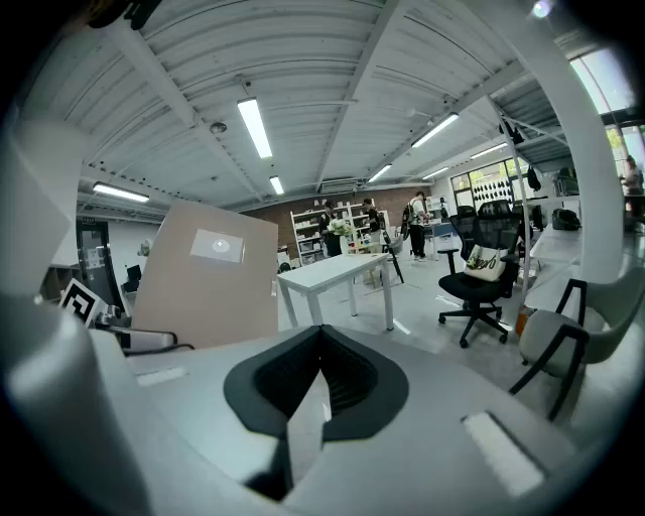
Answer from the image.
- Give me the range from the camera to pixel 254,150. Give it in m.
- Around 2.493 m.
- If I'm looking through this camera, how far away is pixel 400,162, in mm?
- I'd estimate 4188 mm.
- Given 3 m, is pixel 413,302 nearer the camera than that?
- yes
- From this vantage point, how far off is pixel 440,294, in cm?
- 171.2 cm.
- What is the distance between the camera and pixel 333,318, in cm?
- Looks like 183.9 cm.
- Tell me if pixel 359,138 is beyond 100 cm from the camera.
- yes
